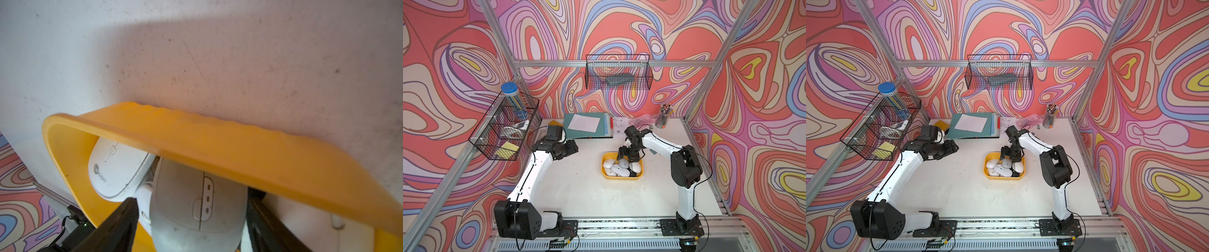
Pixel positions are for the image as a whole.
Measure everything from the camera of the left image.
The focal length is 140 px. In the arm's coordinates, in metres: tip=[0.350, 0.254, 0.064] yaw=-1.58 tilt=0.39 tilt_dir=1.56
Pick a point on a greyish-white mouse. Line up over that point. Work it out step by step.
Greyish-white mouse: pixel (196, 210)
Going straight down, the gripper lands at: (198, 206)
Offset right in the image ≈ 0.002 m
Offset up in the image ≈ 0.008 m, ignoring height (the point only appears below the landing spot because of the viewpoint)
Image right, in the arm's axes = (cos(yaw), sin(yaw)) = (cos(-1.58), sin(-1.58)) = (-0.009, -1.000)
Image up, in the arm's axes = (-sin(yaw), cos(yaw)) = (1.000, -0.009)
Move = offset right * image right + offset up * image up = 0.002 * (-0.009, -1.000) + 0.008 * (1.000, -0.009) = (0.008, -0.002) m
Target = tip + move = (0.350, 0.254) + (0.008, -0.002) = (0.358, 0.252) m
Distance to move = sqrt(0.008^2 + (-0.002)^2) = 0.008 m
Lined up to begin with (within 0.02 m)? 0.008 < 0.02, so yes
